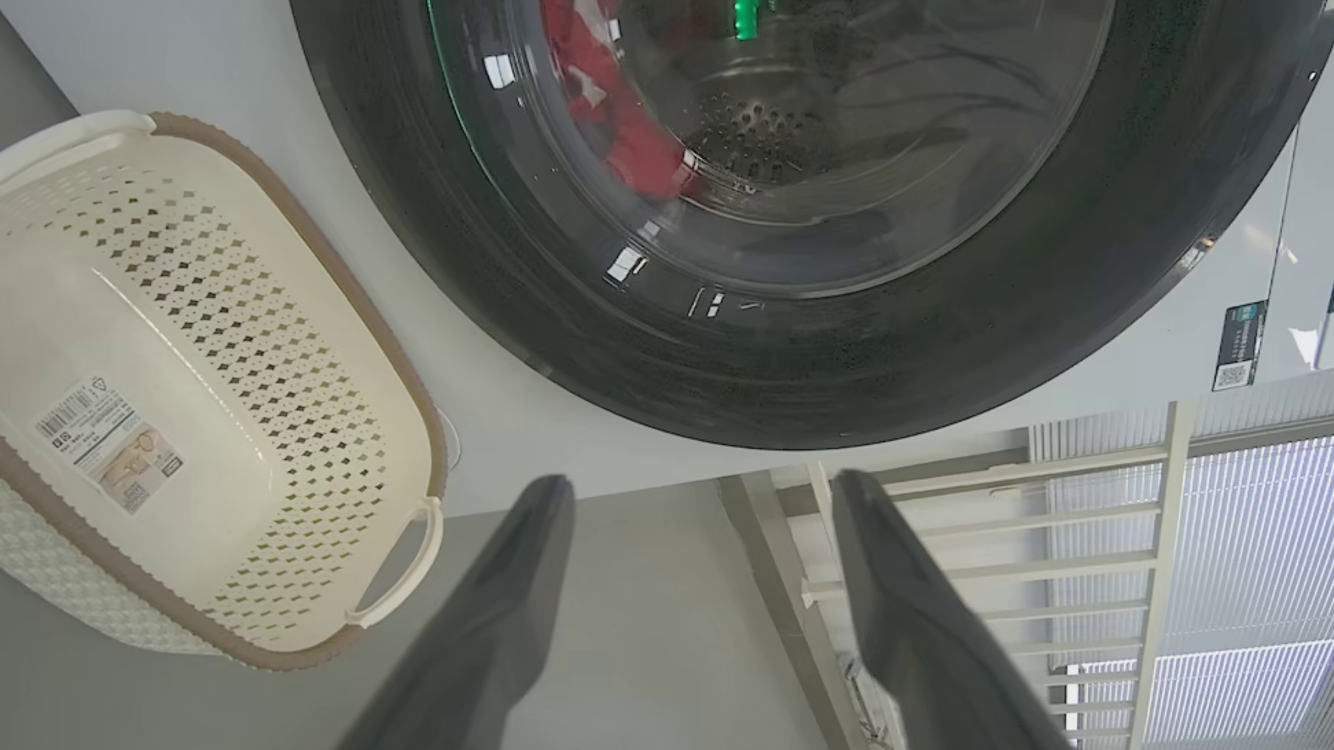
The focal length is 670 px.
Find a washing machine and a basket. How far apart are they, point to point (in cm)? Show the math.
Washing machine: pixel (783, 180), depth ≈ 42.3 cm
Basket: pixel (124, 379), depth ≈ 41.4 cm
Offset across the image ≈ 44.2 cm
Depth offset = 42.3 − 41.4 = 0.9 cm
Distance = √(offset across the image² + depth offset²) = √(44.2² + 0.9²) = 44.2 cm
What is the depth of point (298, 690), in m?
0.485
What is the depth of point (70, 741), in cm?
34.6
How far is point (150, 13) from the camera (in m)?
0.356
